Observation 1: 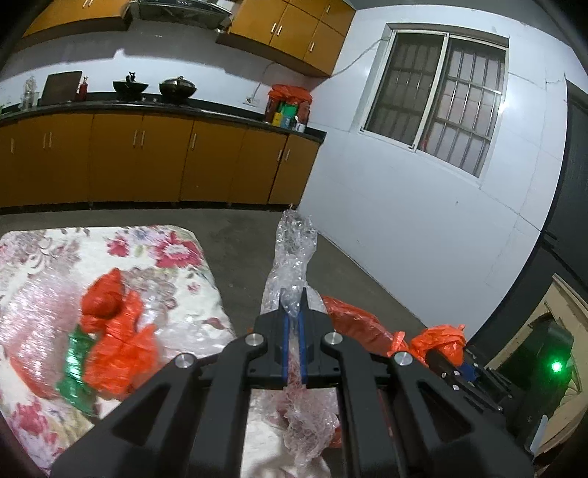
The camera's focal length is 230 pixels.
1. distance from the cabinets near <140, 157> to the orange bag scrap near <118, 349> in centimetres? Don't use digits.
one hundred fifty-one centimetres
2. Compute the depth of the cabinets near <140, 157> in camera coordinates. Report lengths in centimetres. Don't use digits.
one hundred twenty-one centimetres
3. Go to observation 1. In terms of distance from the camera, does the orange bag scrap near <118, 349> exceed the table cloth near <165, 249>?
no
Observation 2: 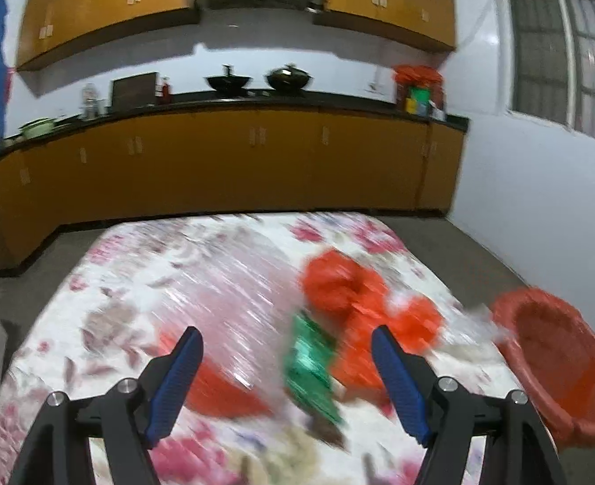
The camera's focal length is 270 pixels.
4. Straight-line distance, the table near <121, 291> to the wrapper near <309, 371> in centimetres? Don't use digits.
twenty-six centimetres
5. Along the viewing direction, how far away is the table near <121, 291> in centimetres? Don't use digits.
twenty-nine centimetres
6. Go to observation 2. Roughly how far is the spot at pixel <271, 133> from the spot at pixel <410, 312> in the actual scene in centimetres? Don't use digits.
one hundred fifty centimetres
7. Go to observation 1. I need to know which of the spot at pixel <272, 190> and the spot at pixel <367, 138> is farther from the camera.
the spot at pixel <272, 190>
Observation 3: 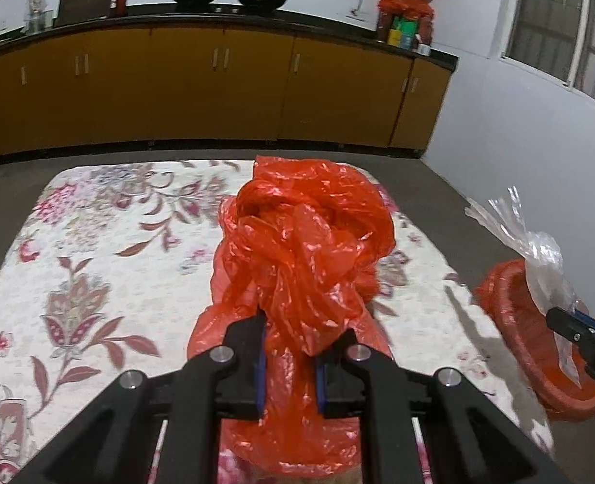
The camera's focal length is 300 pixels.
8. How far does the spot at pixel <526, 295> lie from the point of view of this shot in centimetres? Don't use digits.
forty-one centimetres
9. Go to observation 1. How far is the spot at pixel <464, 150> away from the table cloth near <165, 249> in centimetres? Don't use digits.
one hundred seventy-nine centimetres
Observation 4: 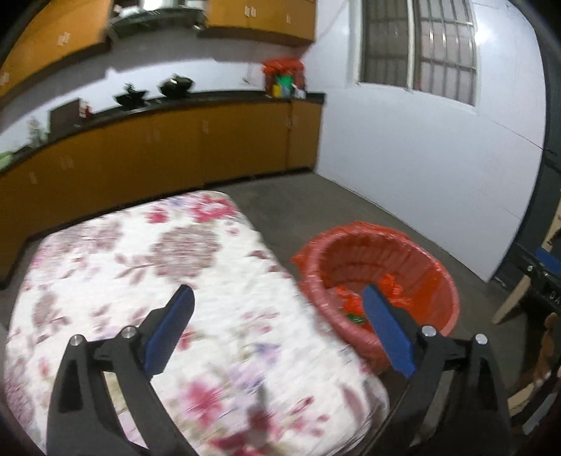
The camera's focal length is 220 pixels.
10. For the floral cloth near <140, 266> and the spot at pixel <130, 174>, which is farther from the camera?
the spot at pixel <130, 174>
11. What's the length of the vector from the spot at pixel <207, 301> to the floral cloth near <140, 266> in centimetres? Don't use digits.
fourteen centimetres
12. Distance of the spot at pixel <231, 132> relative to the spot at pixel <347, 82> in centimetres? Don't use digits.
one hundred thirteen centimetres
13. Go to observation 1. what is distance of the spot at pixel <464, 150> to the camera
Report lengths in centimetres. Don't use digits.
one hundred seventeen centimetres
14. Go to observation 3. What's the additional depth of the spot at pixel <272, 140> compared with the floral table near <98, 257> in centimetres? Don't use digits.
one hundred forty-one centimetres
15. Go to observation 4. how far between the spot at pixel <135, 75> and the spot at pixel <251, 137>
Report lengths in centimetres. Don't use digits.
one hundred thirty-four centimetres
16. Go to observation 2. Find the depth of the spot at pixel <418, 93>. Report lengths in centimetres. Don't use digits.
one hundred eighty-four centimetres
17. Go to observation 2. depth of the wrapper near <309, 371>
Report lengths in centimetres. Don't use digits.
eighteen centimetres
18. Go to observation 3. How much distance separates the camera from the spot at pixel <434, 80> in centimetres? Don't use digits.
one hundred sixty-five centimetres
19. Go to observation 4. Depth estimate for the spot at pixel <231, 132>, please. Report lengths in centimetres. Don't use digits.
one hundred fifty-seven centimetres
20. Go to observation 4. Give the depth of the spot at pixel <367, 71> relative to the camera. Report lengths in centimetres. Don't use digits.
one hundred forty-six centimetres
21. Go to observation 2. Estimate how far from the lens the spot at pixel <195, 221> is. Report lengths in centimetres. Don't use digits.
forty-seven centimetres
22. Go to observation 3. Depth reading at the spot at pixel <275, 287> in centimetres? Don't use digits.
nine centimetres
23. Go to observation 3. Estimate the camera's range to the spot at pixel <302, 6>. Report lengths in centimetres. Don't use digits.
one hundred fifty-nine centimetres
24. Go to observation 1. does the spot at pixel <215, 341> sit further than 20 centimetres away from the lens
yes
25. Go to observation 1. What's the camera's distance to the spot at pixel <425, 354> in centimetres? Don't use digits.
eighteen centimetres
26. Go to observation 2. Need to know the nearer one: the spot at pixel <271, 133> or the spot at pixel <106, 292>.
the spot at pixel <106, 292>
